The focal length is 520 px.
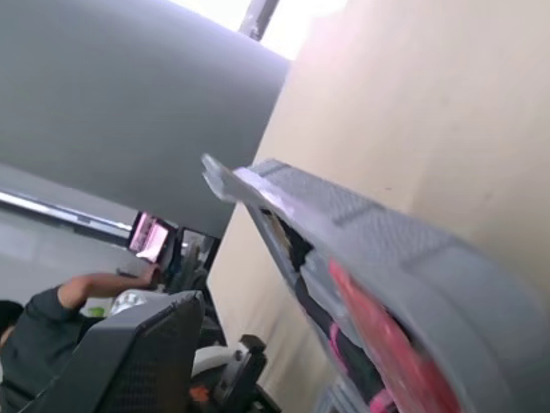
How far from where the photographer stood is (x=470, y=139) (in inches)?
10.33

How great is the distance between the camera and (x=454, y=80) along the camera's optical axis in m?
0.300

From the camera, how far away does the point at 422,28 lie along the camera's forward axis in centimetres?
36.9

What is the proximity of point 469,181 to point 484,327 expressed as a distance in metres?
0.192

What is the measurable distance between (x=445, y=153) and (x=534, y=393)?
228 millimetres

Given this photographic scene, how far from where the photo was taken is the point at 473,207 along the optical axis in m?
0.238

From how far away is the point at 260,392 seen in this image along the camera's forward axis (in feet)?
1.015

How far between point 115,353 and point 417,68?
1.080 feet

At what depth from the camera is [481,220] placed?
0.229m

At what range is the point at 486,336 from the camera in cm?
7.0

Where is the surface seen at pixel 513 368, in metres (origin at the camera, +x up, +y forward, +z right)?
(-0.023, 0.069, 0.033)

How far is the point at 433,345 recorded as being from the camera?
0.068 metres

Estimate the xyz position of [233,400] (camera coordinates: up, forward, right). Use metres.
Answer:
(-0.105, 0.280, -0.023)

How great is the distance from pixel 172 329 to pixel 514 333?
0.175 ft

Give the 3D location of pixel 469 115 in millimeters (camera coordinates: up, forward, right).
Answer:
(48, 271, 102)

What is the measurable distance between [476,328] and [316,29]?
69.6 cm

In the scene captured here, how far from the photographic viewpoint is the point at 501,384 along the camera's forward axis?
6.6 cm
